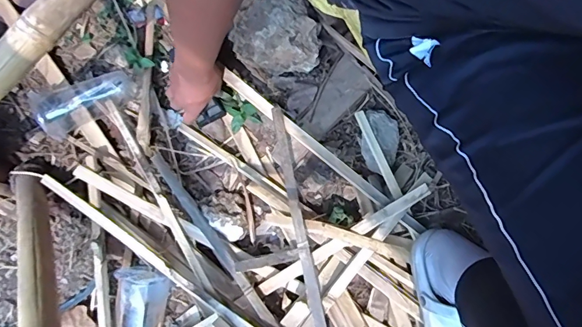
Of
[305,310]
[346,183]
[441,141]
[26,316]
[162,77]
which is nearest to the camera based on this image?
[441,141]

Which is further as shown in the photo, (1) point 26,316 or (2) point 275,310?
(2) point 275,310

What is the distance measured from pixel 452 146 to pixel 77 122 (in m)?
0.711

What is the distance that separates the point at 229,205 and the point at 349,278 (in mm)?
242

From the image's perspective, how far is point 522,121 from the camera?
0.286m

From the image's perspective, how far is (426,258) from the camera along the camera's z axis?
24.48 inches

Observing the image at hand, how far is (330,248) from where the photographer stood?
688mm

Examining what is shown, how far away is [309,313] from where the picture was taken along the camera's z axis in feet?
2.183

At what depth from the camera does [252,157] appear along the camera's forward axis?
0.785 meters

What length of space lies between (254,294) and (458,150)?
1.479ft

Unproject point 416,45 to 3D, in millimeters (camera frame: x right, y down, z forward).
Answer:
(114, -107, 370)

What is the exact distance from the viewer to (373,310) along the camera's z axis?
687 mm

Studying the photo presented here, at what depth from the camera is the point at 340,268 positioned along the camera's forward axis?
0.693 metres

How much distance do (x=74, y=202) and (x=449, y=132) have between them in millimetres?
659

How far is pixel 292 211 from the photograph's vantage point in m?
0.674

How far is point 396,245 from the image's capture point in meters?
0.686

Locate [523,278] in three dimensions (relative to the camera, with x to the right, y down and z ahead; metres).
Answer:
(0.160, 0.079, 0.271)

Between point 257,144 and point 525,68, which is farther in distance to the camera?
point 257,144

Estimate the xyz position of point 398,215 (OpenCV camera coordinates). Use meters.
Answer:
(0.179, 0.087, 0.677)

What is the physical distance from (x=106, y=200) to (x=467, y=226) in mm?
640

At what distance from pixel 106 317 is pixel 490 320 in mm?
603

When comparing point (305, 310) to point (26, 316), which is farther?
point (305, 310)

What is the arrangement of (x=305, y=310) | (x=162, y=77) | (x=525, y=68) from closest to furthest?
(x=525, y=68), (x=305, y=310), (x=162, y=77)
